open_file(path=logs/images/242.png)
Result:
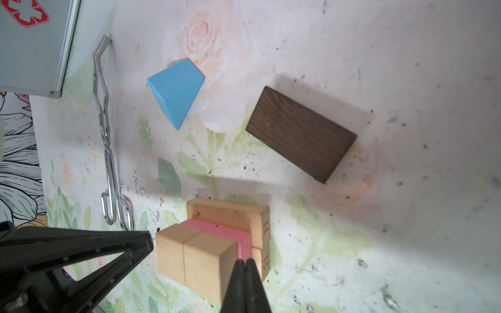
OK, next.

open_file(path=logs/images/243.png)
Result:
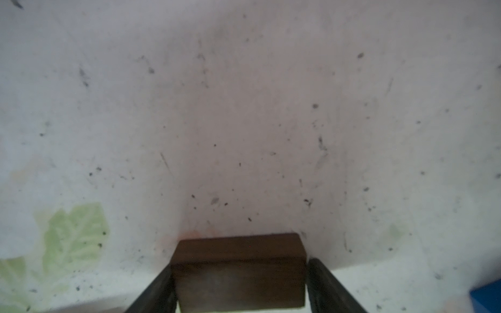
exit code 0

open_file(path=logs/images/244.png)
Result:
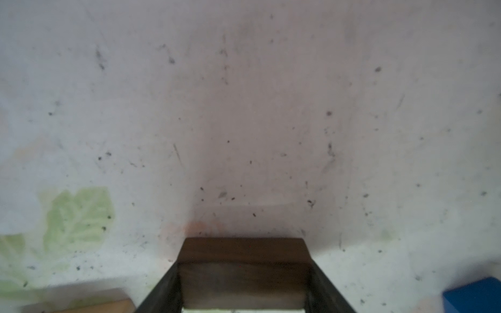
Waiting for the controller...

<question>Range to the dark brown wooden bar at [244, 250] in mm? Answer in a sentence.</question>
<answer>The dark brown wooden bar at [244, 250] sits 81 mm from the camera.</answer>
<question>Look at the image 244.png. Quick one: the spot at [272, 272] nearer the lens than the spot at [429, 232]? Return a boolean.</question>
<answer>true</answer>
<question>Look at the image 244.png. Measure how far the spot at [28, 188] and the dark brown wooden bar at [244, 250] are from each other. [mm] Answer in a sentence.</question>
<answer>The Euclidean distance from the spot at [28, 188] to the dark brown wooden bar at [244, 250] measures 107 mm.</answer>
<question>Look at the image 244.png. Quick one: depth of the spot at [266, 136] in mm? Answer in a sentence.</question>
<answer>Seen from the camera, the spot at [266, 136] lies at a depth of 80 mm.</answer>
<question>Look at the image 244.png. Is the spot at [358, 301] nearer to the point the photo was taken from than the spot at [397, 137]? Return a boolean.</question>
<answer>false</answer>
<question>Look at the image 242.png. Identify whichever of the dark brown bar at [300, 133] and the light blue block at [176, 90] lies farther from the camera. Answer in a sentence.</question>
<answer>Ranking the dark brown bar at [300, 133] and the light blue block at [176, 90] by depth, the farther comes out as the light blue block.</answer>
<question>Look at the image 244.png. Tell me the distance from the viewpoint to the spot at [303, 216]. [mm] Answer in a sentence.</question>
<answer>The z-distance from the camera to the spot at [303, 216] is 93 mm.</answer>
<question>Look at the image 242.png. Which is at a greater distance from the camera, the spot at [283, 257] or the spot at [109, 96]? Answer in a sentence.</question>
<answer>Of the two, the spot at [283, 257] and the spot at [109, 96], the farther is the spot at [109, 96].</answer>
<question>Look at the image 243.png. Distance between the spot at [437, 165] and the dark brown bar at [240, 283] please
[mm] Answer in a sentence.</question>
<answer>The real-world distance between the spot at [437, 165] and the dark brown bar at [240, 283] is approximately 100 mm.</answer>
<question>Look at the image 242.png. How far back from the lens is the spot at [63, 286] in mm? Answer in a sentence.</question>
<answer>The camera is separated from the spot at [63, 286] by 117 mm.</answer>
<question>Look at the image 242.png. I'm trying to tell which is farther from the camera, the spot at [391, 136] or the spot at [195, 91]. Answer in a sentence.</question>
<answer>Of the two, the spot at [391, 136] and the spot at [195, 91], the farther is the spot at [195, 91].</answer>
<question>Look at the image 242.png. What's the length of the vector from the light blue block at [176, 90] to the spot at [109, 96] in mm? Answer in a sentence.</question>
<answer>The straight-line distance between the light blue block at [176, 90] and the spot at [109, 96] is 153 mm.</answer>
